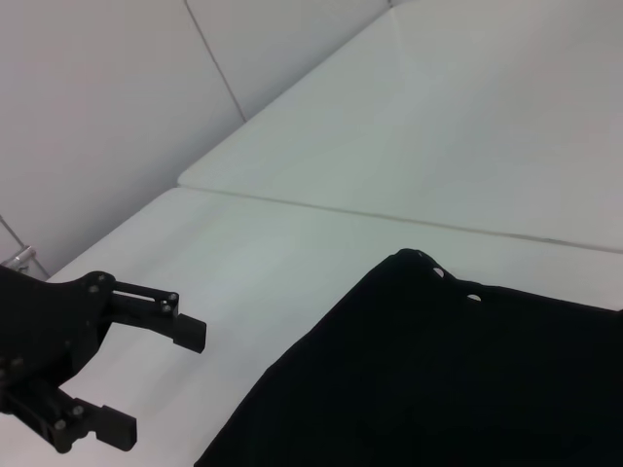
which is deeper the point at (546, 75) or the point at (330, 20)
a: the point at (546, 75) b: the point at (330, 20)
b: the point at (330, 20)
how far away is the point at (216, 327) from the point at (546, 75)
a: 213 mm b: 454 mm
b: 454 mm
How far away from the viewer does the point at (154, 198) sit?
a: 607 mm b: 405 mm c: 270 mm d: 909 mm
d: 909 mm
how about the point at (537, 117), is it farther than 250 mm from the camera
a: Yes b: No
a: Yes
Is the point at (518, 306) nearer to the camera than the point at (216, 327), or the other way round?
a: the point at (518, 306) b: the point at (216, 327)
a: the point at (518, 306)
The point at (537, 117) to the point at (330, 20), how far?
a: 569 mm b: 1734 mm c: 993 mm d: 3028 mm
a: 569 mm
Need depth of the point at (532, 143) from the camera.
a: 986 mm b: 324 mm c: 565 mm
c: 565 mm
